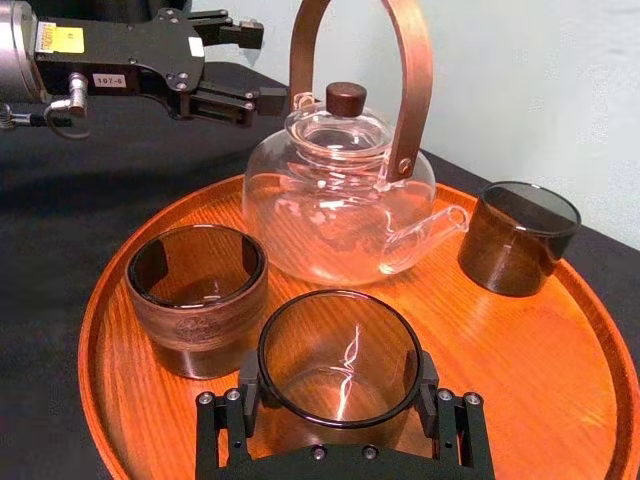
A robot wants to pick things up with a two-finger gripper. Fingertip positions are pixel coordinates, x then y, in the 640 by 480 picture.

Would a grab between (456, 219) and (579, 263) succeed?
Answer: Yes

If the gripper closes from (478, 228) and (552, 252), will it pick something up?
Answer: No

